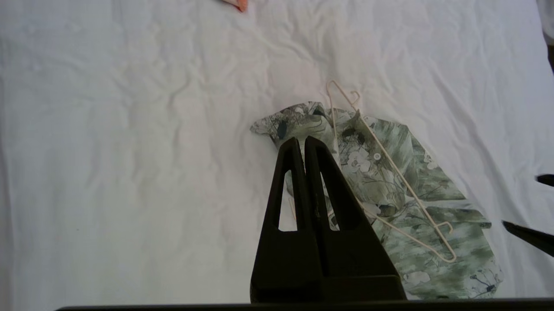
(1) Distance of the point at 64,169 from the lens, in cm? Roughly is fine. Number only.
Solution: 44
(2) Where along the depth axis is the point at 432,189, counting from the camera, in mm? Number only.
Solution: 541
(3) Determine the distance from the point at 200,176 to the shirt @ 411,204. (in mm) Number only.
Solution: 382
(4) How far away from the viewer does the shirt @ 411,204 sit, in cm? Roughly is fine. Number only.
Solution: 51
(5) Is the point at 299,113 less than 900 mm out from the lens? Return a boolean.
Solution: True
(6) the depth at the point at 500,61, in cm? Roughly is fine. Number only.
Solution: 62
